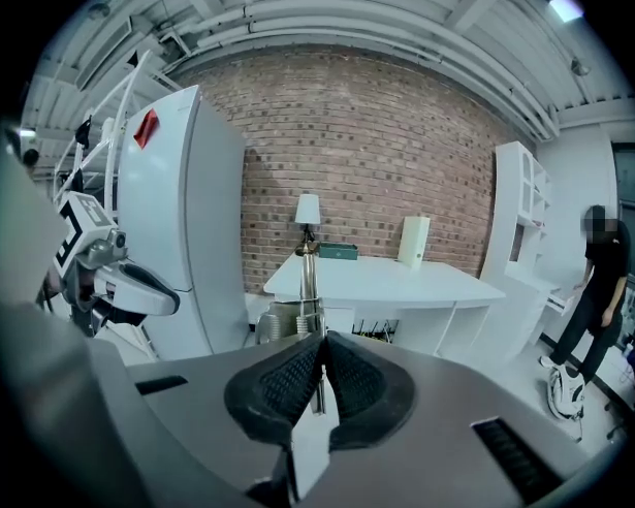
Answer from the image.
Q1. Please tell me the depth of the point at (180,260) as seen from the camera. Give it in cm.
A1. roughly 51 cm

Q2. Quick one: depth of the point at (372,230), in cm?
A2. roughly 107 cm

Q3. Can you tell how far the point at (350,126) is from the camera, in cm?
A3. roughly 89 cm

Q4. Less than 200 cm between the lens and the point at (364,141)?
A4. yep

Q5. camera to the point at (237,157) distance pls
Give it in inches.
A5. roughly 33 in

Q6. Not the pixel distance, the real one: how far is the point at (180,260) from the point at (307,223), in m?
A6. roughly 0.69 m

